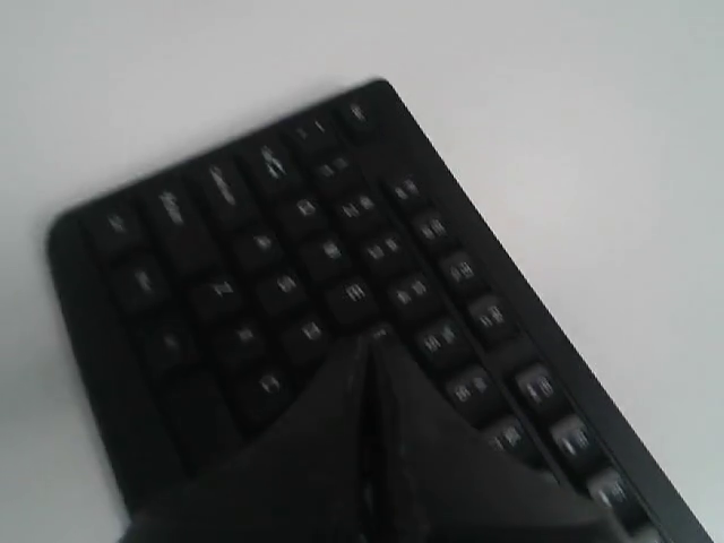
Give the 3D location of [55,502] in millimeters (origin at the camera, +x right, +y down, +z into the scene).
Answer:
(-95, 79, 175)

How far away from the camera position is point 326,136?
20.9 cm

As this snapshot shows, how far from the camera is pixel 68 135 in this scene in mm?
221

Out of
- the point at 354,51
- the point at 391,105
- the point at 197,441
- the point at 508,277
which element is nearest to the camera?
the point at 197,441

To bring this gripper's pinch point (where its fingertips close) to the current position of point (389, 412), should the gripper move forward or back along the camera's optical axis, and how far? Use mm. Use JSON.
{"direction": "back", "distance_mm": 37}

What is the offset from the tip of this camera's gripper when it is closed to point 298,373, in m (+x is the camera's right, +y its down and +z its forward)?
(-0.022, 0.006, 0.057)

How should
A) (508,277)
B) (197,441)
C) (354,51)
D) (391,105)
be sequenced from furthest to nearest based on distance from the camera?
(354,51), (391,105), (508,277), (197,441)

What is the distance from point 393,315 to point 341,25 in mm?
144

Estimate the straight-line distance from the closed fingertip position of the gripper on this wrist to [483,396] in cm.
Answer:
6.9

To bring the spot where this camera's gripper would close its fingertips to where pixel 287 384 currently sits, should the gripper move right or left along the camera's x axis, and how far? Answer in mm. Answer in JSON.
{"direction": "left", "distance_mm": 25}

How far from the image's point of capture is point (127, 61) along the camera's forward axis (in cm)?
23.7

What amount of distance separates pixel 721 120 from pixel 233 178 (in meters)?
0.217

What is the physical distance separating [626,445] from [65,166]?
221 mm

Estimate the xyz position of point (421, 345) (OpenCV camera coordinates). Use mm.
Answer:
(20, 31, 181)

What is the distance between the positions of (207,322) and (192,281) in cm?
1.5

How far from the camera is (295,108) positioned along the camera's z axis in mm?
237

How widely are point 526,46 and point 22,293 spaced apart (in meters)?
0.233

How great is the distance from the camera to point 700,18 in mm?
277

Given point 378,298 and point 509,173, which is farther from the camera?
point 509,173

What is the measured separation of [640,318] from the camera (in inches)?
8.42

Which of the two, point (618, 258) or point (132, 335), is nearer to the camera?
point (132, 335)

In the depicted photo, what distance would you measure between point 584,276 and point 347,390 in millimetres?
157

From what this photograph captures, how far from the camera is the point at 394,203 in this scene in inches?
7.89

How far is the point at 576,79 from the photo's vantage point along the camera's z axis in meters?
0.256

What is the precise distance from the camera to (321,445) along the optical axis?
0.072 meters

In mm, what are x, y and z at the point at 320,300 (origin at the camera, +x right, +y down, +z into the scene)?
(-14, 17, 186)

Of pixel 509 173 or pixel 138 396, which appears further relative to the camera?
pixel 509 173
